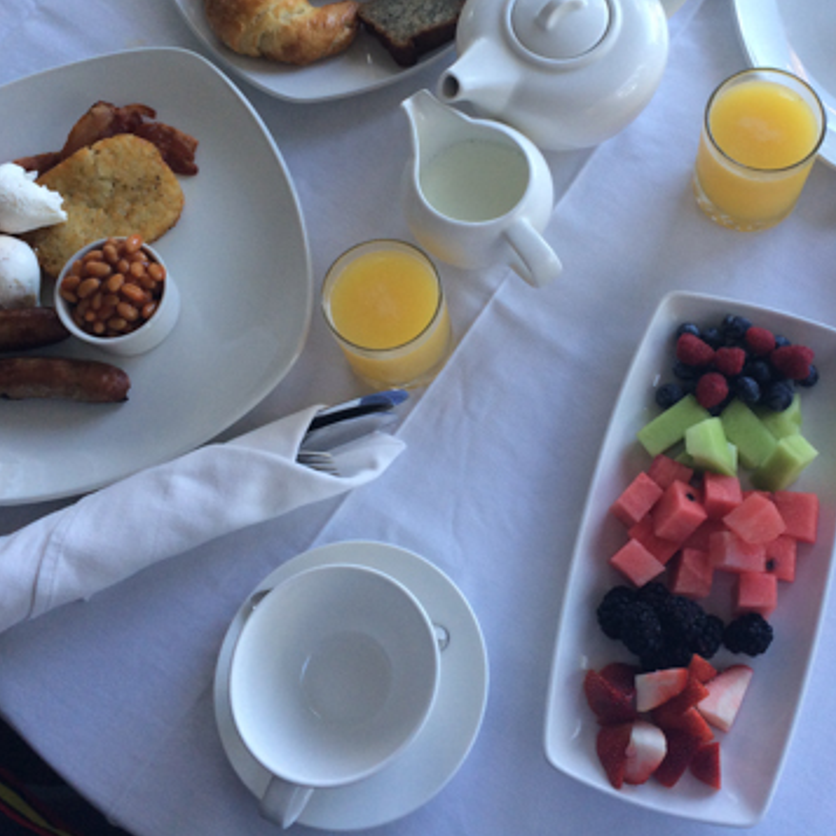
The white round plate at <162, 382> appears at a camera distance of 72.7 cm.
The white teacup at <331, 680> appears at a camera distance of 63.2 cm.
The distance from the camera to the white saucer at <439, 727> is 63.4 cm.
The folded white napkin at <146, 523> lies at roughly 65.9 cm from the camera.
Along the camera's viewing axis, the spot at <640, 521> is 67.0 cm out.
Relative to the camera, the spot at <120, 663> sits at a depth of 67.0 cm.
